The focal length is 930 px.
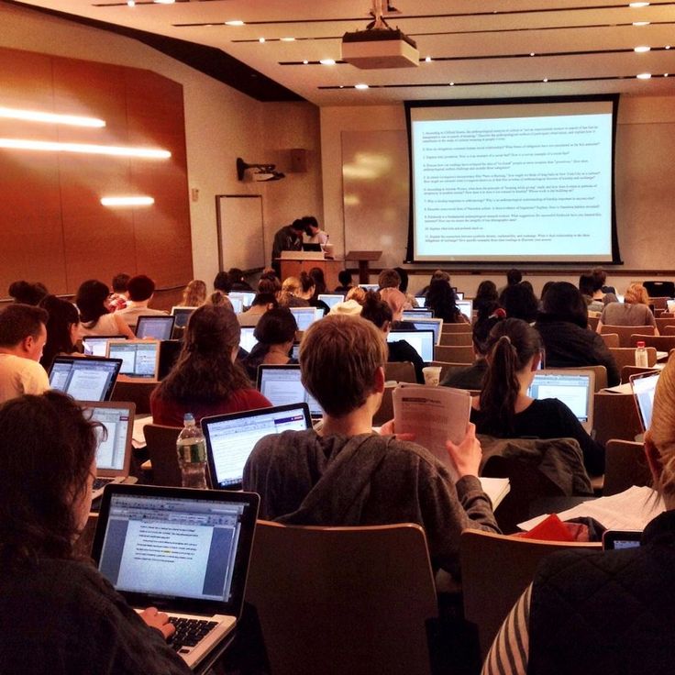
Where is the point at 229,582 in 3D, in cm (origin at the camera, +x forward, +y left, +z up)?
(203, 23, -53)

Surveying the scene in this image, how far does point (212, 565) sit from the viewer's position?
205 cm

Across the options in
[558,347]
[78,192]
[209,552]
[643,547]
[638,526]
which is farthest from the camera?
[78,192]

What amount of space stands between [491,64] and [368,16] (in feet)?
11.1

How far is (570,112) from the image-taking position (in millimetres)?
14297

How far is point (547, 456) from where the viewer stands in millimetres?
3322

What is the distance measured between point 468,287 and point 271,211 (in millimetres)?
3998

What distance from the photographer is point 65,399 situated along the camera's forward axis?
5.31 feet

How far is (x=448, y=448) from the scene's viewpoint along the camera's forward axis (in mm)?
2645

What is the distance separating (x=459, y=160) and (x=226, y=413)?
467 inches

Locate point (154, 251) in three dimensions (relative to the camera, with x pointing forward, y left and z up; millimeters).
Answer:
(12227, 2404, 1127)

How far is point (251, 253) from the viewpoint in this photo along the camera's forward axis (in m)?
16.2

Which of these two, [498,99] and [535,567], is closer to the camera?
[535,567]

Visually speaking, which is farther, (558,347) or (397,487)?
(558,347)

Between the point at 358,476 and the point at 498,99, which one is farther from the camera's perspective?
the point at 498,99

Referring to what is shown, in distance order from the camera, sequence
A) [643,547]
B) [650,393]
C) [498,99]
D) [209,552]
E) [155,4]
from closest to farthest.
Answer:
[643,547]
[209,552]
[650,393]
[155,4]
[498,99]

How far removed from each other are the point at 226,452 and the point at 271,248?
1408cm

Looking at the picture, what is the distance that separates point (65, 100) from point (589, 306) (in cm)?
606

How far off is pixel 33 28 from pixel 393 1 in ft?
13.3

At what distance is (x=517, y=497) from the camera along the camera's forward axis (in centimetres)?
343

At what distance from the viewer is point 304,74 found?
12438 millimetres

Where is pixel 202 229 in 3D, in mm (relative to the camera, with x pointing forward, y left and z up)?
(14062, 2044, 1628)

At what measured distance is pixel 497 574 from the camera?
216cm
